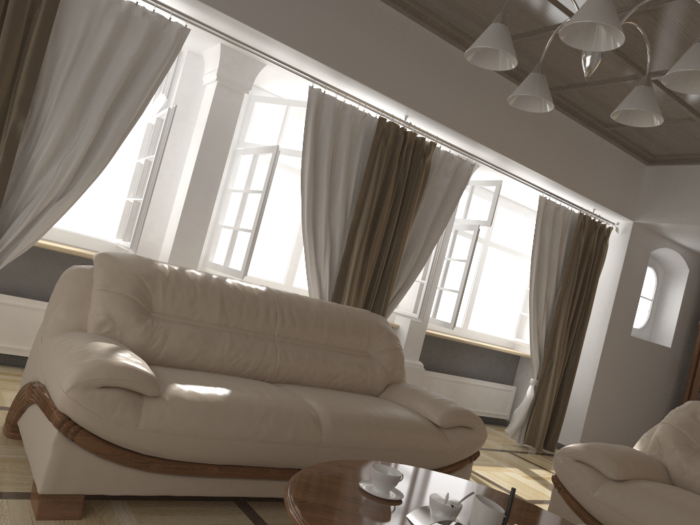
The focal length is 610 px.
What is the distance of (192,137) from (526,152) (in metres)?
2.59

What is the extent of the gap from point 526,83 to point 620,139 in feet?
12.2

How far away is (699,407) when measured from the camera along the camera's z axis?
3276mm

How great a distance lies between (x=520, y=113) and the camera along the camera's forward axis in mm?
4769

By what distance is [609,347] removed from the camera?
19.0 feet

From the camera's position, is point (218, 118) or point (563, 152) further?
point (563, 152)

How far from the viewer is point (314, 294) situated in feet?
13.5

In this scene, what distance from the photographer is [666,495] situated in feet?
8.89

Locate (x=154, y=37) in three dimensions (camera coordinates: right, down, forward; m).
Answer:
(-1.08, -1.25, 3.36)

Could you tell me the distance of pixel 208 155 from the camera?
156 inches

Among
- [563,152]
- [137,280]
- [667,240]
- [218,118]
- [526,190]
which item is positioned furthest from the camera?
[667,240]

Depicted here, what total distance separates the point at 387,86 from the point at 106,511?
2.99 meters

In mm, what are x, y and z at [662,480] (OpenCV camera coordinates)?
(1577, 1100, 3064)

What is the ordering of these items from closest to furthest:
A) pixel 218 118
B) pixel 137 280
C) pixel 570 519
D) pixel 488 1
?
pixel 137 280 → pixel 570 519 → pixel 488 1 → pixel 218 118

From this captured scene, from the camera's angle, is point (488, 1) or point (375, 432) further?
point (488, 1)

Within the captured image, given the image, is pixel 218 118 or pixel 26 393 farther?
pixel 218 118

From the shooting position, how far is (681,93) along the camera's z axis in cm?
424

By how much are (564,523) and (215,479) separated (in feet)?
4.29

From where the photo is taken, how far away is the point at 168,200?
4212 mm

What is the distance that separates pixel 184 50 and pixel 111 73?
106 centimetres

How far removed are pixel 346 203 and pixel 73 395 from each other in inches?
98.0

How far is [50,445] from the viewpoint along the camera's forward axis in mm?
2033

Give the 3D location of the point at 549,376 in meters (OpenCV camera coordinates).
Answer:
(1.80, 1.03, 5.47)
